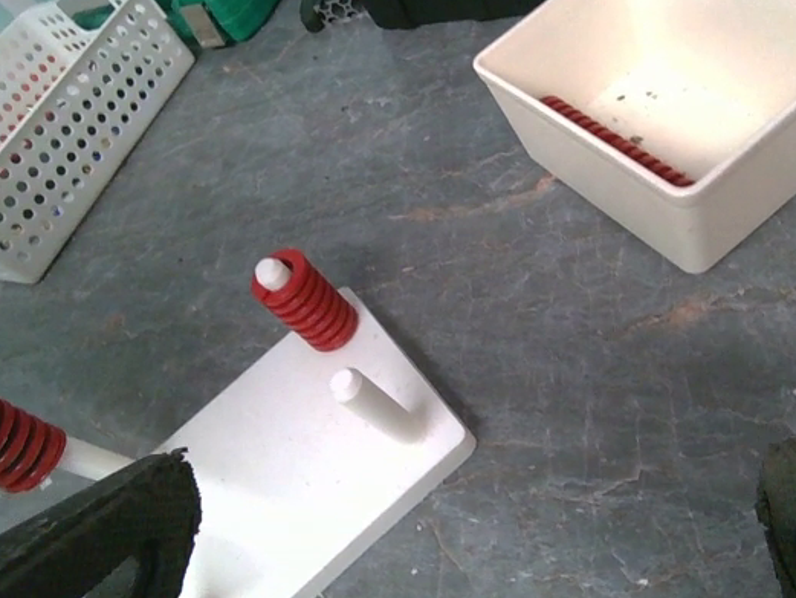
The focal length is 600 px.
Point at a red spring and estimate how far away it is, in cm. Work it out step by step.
Location: (304, 303)
Edges: (288, 324), (326, 280)
Size in pixels = √((326 − 288)² + (324 − 280)²) = 58 px
Actual size ≈ 2.7 cm
Distance = focal length × actual size ÷ size in pixels = 600 × 2.7 ÷ 58 = 27.9 cm
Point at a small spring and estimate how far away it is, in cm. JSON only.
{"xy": [23, 453], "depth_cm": 23.0}
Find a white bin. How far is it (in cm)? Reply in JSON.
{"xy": [732, 71], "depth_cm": 29.5}
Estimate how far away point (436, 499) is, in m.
0.260
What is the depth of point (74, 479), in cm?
34.5
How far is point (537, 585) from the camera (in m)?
0.227
